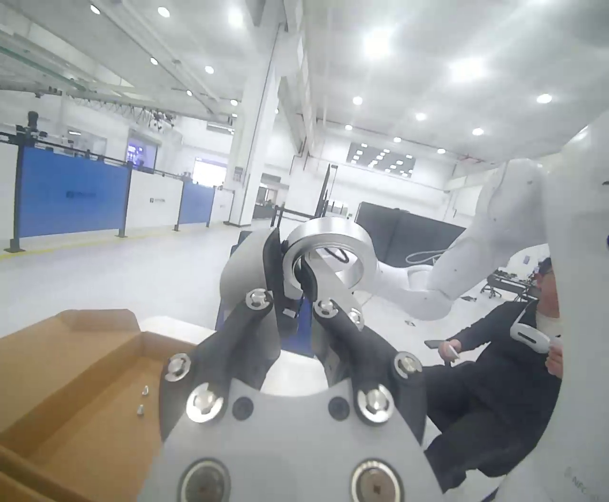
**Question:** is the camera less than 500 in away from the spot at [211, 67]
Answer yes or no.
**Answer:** yes

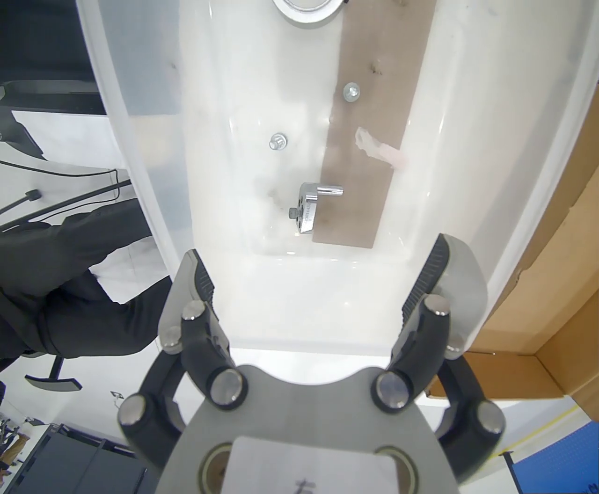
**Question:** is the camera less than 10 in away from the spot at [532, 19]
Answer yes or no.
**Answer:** yes

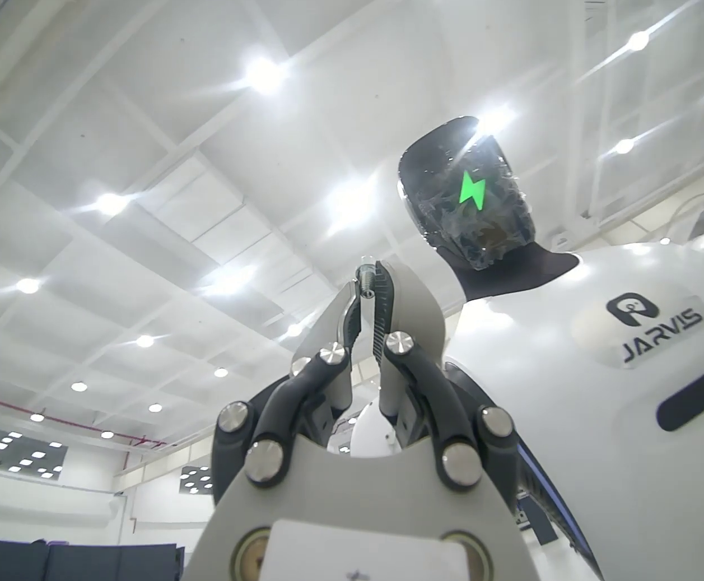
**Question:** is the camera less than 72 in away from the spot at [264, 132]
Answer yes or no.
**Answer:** no

